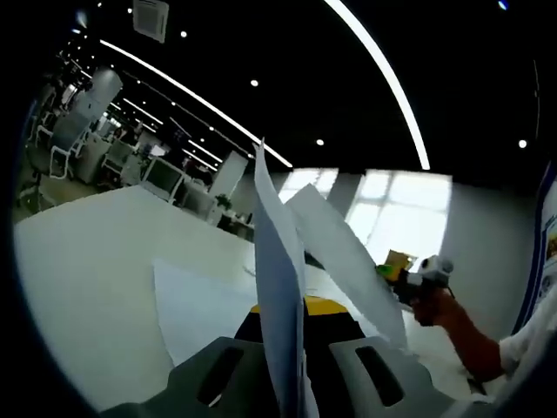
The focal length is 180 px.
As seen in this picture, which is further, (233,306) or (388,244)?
(388,244)

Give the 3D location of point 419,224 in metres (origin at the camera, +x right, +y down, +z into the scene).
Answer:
(1.853, 0.213, 2.280)

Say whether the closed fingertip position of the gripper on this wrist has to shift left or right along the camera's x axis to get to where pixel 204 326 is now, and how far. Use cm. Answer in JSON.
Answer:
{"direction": "left", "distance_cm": 9.8}

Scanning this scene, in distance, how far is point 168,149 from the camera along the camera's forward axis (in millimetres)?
2151

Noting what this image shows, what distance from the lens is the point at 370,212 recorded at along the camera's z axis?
2.973 m

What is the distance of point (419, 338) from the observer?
14.82 inches

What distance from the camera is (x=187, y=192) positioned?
206.0 cm

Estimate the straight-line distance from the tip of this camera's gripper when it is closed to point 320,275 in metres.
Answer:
1.054

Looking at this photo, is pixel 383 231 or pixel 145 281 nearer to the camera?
pixel 145 281

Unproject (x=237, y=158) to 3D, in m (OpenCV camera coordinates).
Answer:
(-1.906, -1.684, 5.688)

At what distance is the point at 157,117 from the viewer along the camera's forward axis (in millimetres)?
4033

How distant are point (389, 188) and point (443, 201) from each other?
1024mm

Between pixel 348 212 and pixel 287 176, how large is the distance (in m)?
2.554

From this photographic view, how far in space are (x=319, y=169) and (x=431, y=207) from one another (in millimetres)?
2813

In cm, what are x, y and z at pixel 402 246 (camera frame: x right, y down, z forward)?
(157.9, 54.1, 232.2)

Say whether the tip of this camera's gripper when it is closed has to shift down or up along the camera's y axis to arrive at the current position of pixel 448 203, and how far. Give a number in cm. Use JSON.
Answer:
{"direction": "up", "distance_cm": 15.0}

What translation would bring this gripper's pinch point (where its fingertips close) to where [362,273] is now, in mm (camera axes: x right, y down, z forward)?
(115, 56, 153)

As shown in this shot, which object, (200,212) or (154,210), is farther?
(200,212)

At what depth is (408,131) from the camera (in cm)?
234.4

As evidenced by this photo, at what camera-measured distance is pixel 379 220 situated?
2.779 metres

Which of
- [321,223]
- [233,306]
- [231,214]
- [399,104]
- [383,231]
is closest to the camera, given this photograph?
[233,306]

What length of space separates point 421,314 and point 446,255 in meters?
2.367

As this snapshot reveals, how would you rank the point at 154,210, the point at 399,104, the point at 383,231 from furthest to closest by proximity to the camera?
the point at 383,231
the point at 399,104
the point at 154,210

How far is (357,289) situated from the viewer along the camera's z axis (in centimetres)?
25.7

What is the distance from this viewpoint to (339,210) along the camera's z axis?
11.267 feet

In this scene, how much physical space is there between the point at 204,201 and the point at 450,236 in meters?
3.406

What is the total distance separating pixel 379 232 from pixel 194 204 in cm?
275.5
